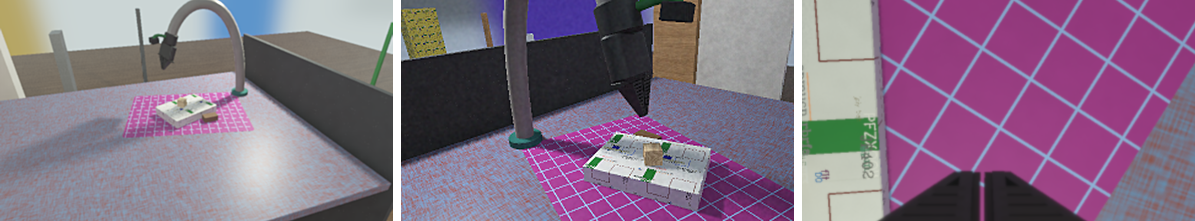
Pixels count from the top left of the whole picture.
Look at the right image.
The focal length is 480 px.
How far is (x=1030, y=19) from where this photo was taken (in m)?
0.314

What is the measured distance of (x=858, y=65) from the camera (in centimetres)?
26.8

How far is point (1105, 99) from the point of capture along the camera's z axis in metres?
0.328

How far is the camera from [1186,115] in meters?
0.338

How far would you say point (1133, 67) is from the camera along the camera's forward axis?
1.075 ft

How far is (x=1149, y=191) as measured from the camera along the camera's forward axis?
342 millimetres
